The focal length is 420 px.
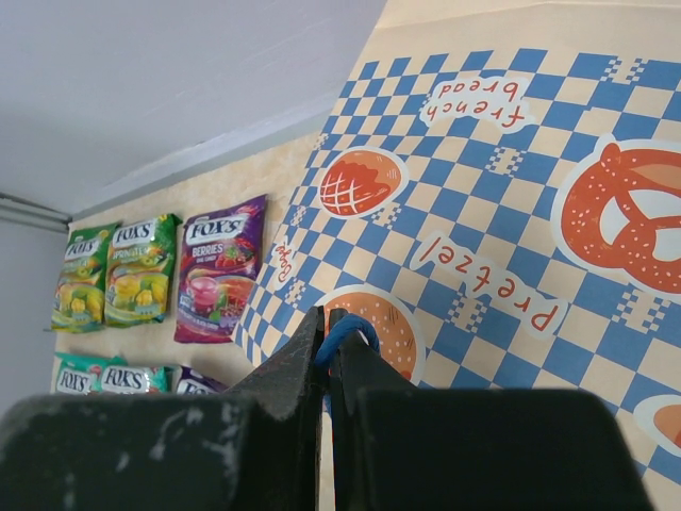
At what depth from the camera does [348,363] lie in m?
0.092

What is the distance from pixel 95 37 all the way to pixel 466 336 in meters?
0.421

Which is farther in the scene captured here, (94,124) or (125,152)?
(125,152)

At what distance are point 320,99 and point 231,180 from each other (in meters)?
0.151

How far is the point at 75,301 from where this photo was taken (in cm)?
60.1

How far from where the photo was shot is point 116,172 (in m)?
0.637

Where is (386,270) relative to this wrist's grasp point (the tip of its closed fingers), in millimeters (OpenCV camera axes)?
(24, -15, 37)

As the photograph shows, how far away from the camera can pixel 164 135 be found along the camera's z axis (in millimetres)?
547

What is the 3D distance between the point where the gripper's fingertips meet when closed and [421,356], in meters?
0.046

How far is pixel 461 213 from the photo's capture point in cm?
18.5

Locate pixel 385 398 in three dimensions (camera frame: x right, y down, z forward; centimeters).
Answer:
(0.4, 1.1, 3.4)

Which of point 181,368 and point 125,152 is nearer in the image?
point 181,368

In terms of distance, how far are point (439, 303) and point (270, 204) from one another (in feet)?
1.119

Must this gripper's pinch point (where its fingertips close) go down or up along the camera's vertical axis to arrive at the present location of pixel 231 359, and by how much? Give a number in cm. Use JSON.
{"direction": "down", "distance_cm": 9.3}

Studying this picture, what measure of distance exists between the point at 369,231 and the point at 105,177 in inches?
23.61

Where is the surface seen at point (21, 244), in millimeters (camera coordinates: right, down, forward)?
(-551, -25, 712)

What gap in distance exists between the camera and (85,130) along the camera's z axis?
52.6 cm

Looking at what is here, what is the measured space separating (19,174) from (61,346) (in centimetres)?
27.6

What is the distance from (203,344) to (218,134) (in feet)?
0.885

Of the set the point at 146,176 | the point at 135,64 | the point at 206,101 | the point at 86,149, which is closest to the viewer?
the point at 135,64

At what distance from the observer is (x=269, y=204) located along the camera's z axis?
19.02 inches

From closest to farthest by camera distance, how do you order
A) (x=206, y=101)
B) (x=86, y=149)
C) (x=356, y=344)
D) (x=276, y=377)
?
(x=276, y=377)
(x=356, y=344)
(x=206, y=101)
(x=86, y=149)

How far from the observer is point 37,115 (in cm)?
49.0

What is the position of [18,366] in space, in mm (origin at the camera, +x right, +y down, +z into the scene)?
(-530, 177, 679)

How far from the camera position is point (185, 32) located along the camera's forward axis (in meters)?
0.379

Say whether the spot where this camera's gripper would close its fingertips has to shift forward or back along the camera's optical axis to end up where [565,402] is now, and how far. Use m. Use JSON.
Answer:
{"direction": "back", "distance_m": 0.115}

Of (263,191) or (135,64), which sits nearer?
(135,64)
